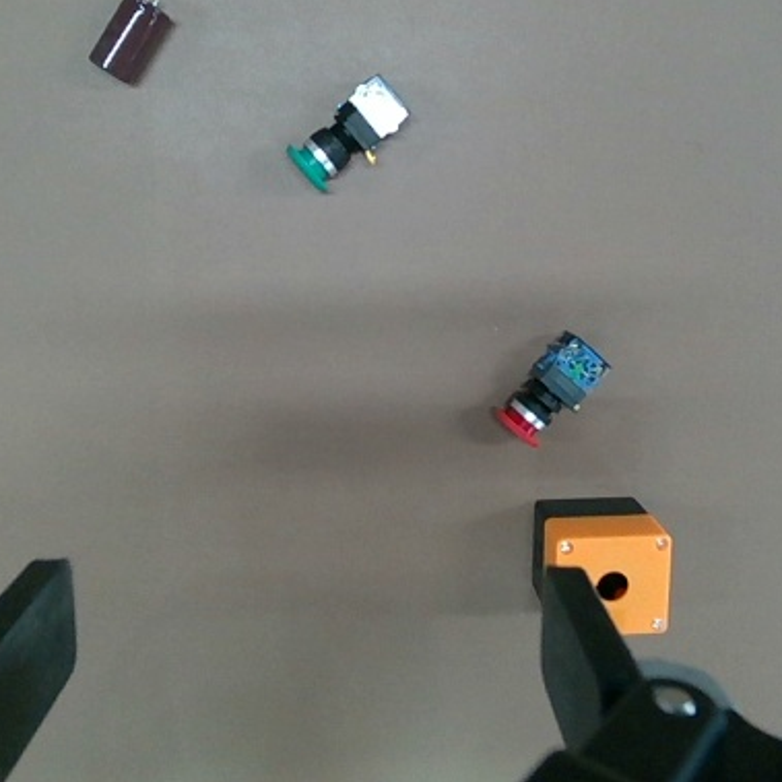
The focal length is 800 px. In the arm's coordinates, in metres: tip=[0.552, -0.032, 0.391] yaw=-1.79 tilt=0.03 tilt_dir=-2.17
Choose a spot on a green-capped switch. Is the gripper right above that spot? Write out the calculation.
Green-capped switch: pixel (347, 135)
Where the gripper would land: (332, 307)
Offset right in the picture ≈ 0.012 m
Offset up in the picture ≈ 0.115 m
Picture right, in the arm's axes = (cos(yaw), sin(yaw)) = (cos(-1.79), sin(-1.79)) = (-0.217, -0.976)
Picture up, in the arm's axes = (-sin(yaw), cos(yaw)) = (0.976, -0.217)
Move = offset right × picture right + offset up × picture up = 0.012 × (-0.217, -0.976) + 0.115 × (0.976, -0.217) = (0.110, -0.037) m
Goal = tip + move = (0.552, -0.032) + (0.110, -0.037) = (0.662, -0.069) m
Distance to move = √(0.110² + (-0.037)²) = 0.116 m
Lined up (within 0.02 m)? 0.116 ≥ 0.02, so no
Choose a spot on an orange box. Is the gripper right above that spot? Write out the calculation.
Orange box: pixel (611, 564)
Where the gripper would land: (332, 307)
Offset right in the picture ≈ 0.180 m
Offset up in the picture ≈ -0.166 m
Picture right, in the arm's axes = (cos(yaw), sin(yaw)) = (cos(-1.79), sin(-1.79)) = (-0.217, -0.976)
Picture up, in the arm's axes = (-sin(yaw), cos(yaw)) = (0.976, -0.217)
Move = offset right × picture right + offset up × picture up = 0.180 × (-0.217, -0.976) + (-0.166) × (0.976, -0.217) = (-0.201, -0.140) m
Goal = tip + move = (0.552, -0.032) + (-0.201, -0.140) = (0.351, -0.172) m
Distance to move = √((-0.201)² + (-0.140)²) = 0.245 m
Lined up (within 0.02 m)? 0.245 ≥ 0.02, so no
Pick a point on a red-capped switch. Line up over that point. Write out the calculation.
Red-capped switch: pixel (554, 384)
Where the gripper would land: (332, 307)
Offset right in the picture ≈ 0.149 m
Offset up in the picture ≈ -0.051 m
Picture right, in the arm's axes = (cos(yaw), sin(yaw)) = (cos(-1.79), sin(-1.79)) = (-0.217, -0.976)
Picture up, in the arm's axes = (-sin(yaw), cos(yaw)) = (0.976, -0.217)
Move = offset right × picture right + offset up × picture up = 0.149 × (-0.217, -0.976) + (-0.051) × (0.976, -0.217) = (-0.082, -0.134) m
Goal = tip + move = (0.552, -0.032) + (-0.082, -0.134) = (0.470, -0.166) m
Distance to move = √((-0.082)² + (-0.134)²) = 0.157 m
Already lined up (within 0.02 m)? 0.157 ≥ 0.02, so no
